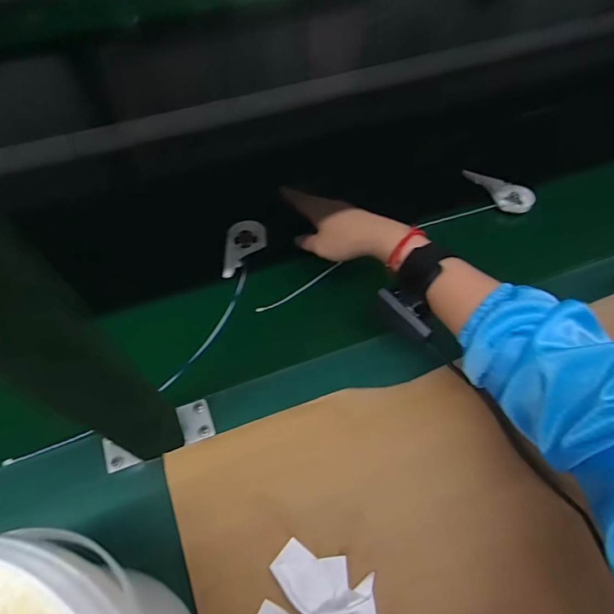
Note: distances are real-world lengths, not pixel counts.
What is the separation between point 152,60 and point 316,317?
1282mm

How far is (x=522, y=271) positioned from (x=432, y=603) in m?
0.438

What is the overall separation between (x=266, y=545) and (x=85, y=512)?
0.323 meters

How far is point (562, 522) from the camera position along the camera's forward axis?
337 millimetres

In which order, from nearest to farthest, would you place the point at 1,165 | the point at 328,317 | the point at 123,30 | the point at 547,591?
1. the point at 547,591
2. the point at 328,317
3. the point at 1,165
4. the point at 123,30

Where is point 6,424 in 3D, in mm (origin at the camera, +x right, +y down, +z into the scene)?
(-377, 152, 537)

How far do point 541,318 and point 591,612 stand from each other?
0.773 ft

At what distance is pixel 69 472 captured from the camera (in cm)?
52.8

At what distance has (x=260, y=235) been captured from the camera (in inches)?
21.46

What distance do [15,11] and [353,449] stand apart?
3.543 ft

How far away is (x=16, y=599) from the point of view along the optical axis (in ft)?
0.634

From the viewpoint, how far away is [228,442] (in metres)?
0.388

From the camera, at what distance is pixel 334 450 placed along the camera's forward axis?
394 millimetres

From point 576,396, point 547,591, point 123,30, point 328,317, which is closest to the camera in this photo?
point 576,396

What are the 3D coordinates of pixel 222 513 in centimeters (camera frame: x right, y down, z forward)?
(-7.3, 18.2, 35.4)

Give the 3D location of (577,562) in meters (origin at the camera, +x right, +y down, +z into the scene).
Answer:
(0.223, 0.212, 0.321)

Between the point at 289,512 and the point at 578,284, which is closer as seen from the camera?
the point at 289,512

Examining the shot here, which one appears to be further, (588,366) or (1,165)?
(1,165)

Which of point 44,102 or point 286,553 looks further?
point 44,102

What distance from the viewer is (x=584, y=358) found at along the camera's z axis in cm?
30.2

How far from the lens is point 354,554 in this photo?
1.124ft

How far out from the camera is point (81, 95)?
113.0 cm

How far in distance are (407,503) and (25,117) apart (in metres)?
1.207
